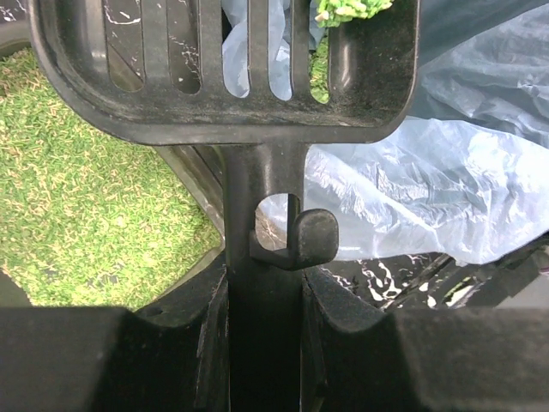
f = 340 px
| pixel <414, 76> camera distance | 0.104m |
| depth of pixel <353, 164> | 0.182m |
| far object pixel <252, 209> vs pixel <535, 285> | Pixel <535, 285> |
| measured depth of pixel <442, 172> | 0.188m |
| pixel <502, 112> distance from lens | 0.212m |
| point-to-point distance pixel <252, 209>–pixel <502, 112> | 0.203m |
